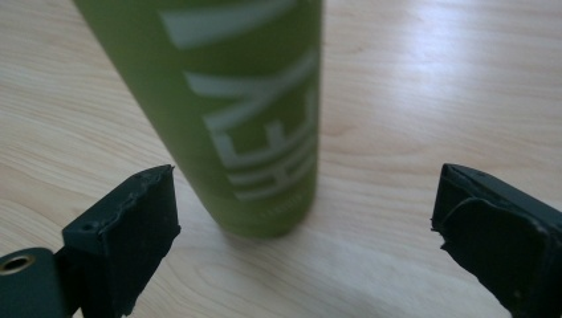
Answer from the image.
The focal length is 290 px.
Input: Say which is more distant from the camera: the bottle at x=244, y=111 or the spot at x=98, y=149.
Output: Looks like the spot at x=98, y=149.
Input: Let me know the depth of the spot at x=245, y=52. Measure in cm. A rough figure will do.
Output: It's roughly 8 centimeters from the lens.
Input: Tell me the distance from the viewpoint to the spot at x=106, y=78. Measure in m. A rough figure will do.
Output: 0.27 meters or so.
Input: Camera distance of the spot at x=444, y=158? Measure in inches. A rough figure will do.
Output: Approximately 7 inches.
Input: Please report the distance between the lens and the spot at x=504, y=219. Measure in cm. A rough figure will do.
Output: Estimated at 6 centimeters.
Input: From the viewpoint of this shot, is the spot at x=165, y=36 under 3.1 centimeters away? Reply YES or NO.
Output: NO
